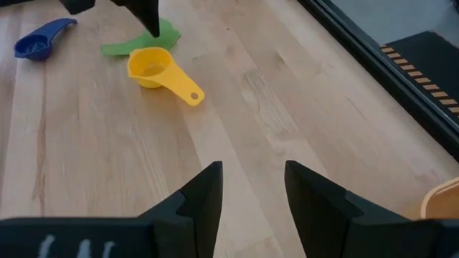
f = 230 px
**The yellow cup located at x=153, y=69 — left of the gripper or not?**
Yes

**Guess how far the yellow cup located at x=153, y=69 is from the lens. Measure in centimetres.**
35.1

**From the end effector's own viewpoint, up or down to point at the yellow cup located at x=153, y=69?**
up

